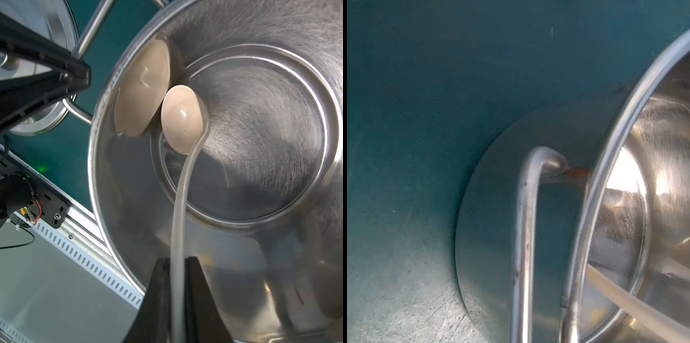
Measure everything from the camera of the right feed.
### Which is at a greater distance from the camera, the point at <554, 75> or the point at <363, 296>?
The point at <554, 75>.

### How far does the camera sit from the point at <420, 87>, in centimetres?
23.0 cm.

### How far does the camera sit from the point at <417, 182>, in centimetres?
23.2 cm.

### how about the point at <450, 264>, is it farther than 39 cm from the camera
No.

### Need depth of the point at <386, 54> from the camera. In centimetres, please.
21.8 cm.

